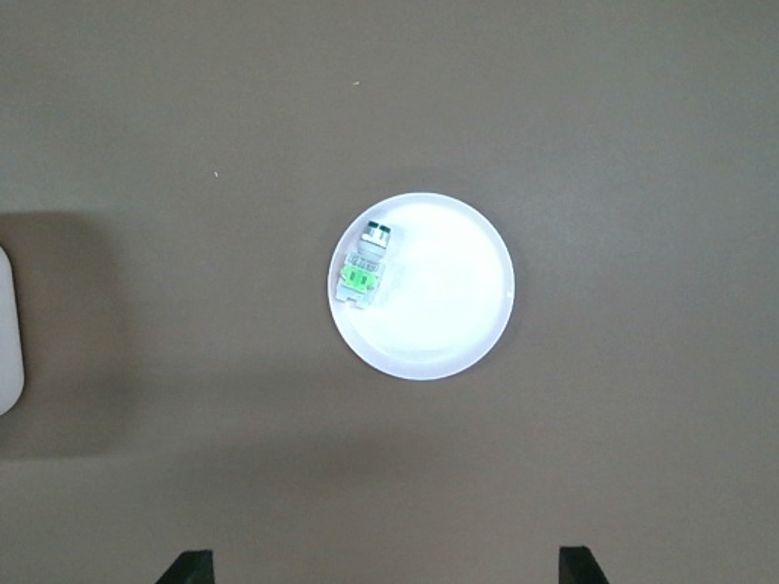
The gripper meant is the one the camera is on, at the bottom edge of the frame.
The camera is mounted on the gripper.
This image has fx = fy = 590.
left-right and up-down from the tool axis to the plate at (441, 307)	3.0 cm right, 5.0 cm up
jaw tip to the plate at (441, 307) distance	43.8 cm
